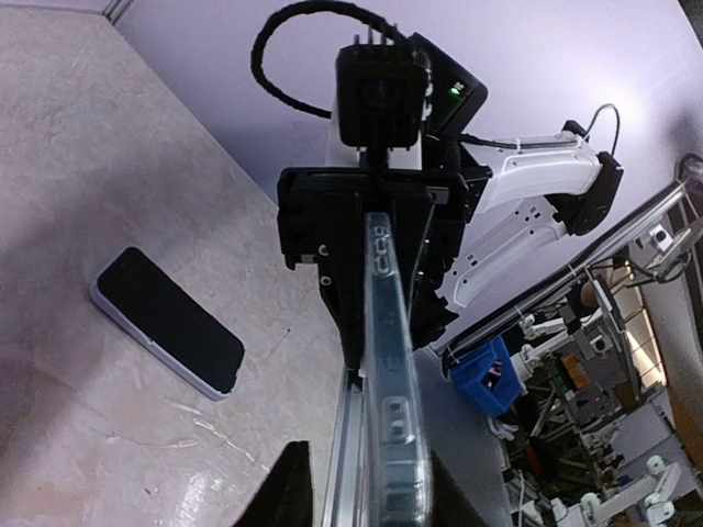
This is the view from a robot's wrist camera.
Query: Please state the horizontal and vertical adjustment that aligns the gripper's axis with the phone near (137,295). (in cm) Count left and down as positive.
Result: +17.7, +6.2
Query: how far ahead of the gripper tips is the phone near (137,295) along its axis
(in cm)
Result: 18.4
